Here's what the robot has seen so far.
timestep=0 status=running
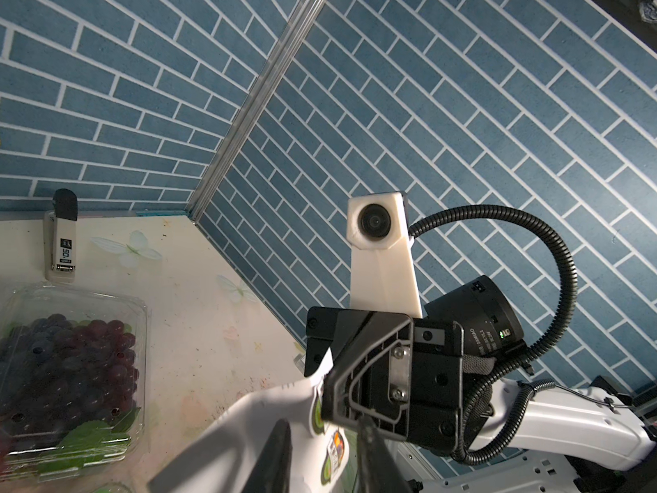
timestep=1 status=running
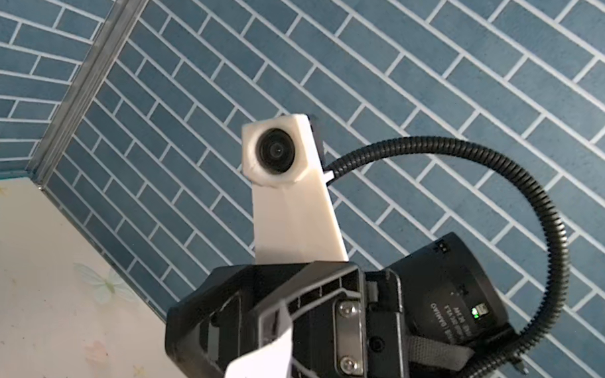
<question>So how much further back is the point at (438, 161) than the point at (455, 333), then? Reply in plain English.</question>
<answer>Roughly 16.3 inches farther from the camera.</answer>
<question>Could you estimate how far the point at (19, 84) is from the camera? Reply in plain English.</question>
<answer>It's 25.3 inches away.</answer>
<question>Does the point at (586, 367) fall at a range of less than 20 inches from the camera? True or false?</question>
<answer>false</answer>
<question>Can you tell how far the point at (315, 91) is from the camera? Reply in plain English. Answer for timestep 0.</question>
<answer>Somewhere near 26.7 inches.</answer>
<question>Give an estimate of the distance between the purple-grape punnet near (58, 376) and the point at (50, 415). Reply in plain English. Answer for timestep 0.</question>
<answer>Close to 1.5 inches.</answer>
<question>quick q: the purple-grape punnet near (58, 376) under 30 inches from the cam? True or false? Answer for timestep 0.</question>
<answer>true</answer>
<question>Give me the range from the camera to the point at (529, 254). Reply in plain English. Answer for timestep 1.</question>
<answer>Looks like 26.4 inches.</answer>
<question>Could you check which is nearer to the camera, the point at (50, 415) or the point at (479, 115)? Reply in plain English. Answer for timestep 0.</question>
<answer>The point at (50, 415).</answer>
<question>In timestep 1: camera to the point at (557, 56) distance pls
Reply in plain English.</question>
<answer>Roughly 25.3 inches.</answer>
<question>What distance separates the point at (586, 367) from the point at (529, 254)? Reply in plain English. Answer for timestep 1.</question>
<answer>Looks like 6.1 inches.</answer>
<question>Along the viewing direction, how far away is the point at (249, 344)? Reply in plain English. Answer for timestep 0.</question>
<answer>Depth: 22.7 inches.</answer>
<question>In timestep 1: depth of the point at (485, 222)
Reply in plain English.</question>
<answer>The camera is 26.6 inches from the point at (485, 222).</answer>
